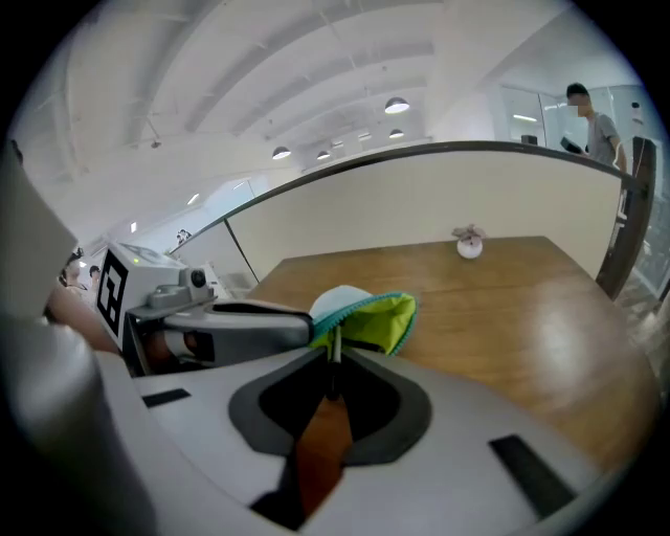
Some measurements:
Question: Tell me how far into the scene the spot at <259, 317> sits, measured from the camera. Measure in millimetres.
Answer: 95 mm

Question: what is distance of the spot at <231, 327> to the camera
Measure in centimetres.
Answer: 8.1 cm

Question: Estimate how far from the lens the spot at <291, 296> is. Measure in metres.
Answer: 0.416 m

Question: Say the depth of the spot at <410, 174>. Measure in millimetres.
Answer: 364 mm

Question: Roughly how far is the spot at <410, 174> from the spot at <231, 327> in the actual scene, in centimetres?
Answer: 48.1 cm

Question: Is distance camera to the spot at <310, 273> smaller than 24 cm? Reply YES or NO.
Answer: NO

